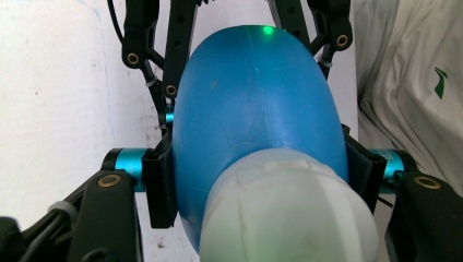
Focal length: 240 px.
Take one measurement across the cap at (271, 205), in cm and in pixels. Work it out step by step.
Real size ~ 3.9 cm
Endpoints: (206, 205), (366, 205)
Size in pixels = 366 - 206 = 160 px
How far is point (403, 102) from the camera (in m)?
0.385
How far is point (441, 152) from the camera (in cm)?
37.3
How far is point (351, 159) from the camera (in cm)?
8.9
